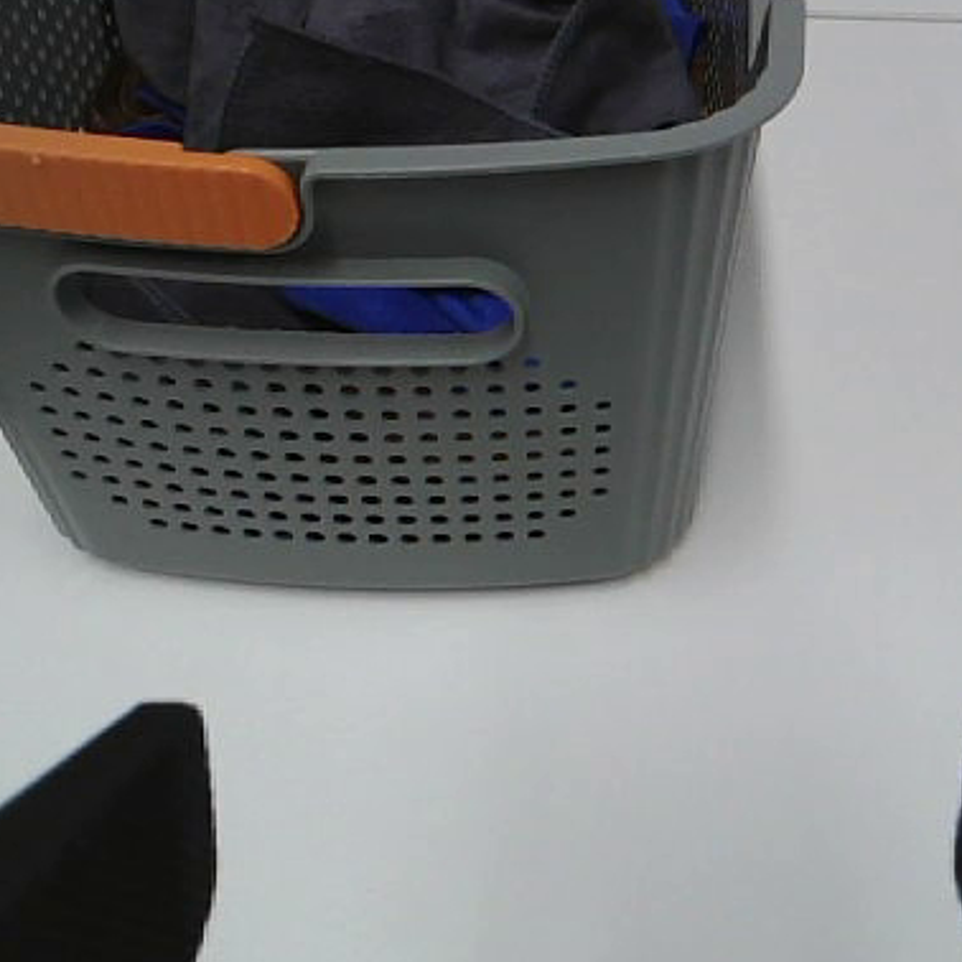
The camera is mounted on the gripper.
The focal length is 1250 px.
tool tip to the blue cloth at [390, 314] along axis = 32.4 centimeters
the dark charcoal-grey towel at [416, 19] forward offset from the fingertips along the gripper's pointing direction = 42.8 centimeters
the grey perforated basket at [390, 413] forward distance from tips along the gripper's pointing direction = 24.2 centimeters
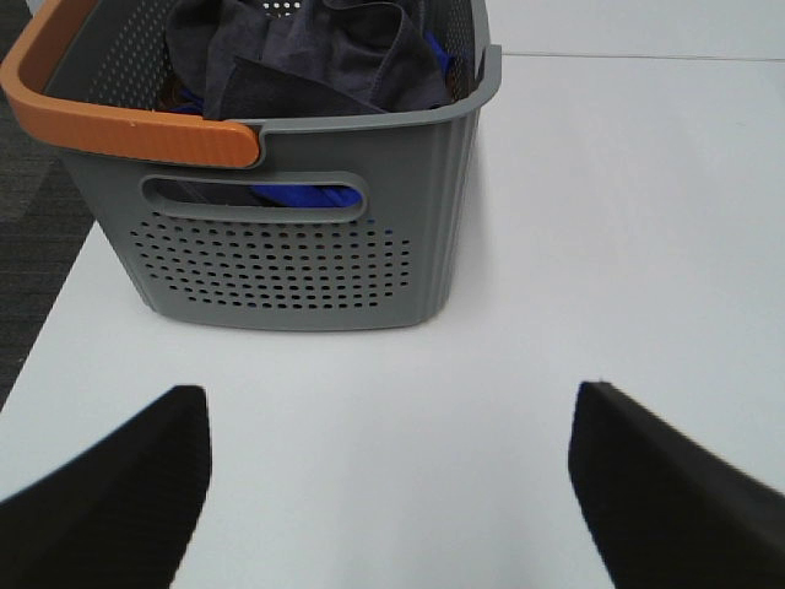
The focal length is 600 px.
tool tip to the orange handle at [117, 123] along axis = 19.1 centimeters
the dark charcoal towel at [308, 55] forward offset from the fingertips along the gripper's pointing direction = 42.5 centimeters
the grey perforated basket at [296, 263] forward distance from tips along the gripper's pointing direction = 24.5 centimeters
